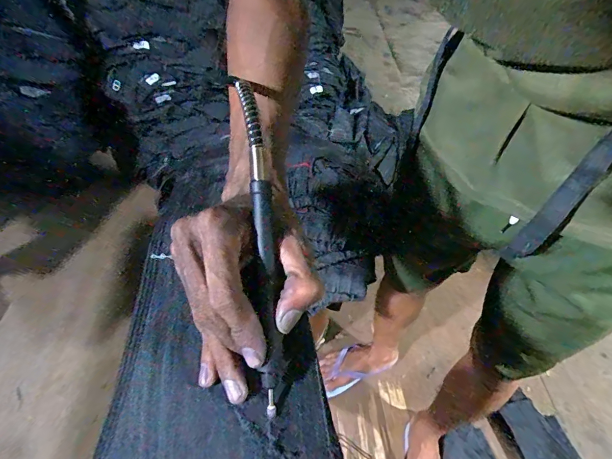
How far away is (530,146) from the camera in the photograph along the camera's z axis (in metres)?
0.39

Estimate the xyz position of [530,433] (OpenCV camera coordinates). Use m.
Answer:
(0.610, 0.558, 1.054)

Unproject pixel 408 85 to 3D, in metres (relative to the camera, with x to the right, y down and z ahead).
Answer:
(0.617, -0.872, 2.324)

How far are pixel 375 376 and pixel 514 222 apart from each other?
840mm

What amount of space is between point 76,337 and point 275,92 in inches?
48.17

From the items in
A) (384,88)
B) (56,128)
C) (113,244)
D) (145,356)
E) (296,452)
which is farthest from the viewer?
(384,88)

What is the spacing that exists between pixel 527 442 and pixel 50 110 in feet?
4.60

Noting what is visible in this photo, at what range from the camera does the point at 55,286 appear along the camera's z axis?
1.41 meters

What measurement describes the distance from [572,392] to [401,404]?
0.49m

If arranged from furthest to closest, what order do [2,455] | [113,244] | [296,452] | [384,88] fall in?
[384,88] → [113,244] → [2,455] → [296,452]

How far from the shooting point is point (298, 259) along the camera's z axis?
24.2cm

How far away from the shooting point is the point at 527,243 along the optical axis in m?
0.42

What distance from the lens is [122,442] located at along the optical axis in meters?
0.23

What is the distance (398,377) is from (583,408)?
50.3cm

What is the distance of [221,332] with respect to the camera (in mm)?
232

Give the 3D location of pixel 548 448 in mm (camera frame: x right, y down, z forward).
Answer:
(643, 582, 1029)

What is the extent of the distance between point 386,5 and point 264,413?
269.4 cm

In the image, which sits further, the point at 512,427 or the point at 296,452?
the point at 512,427

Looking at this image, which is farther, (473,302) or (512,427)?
(473,302)

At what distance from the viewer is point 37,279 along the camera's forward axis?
4.387ft

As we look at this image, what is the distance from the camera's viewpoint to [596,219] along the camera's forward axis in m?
0.39

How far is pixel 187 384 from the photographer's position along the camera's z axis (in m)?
0.25

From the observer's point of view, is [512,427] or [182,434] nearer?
[182,434]
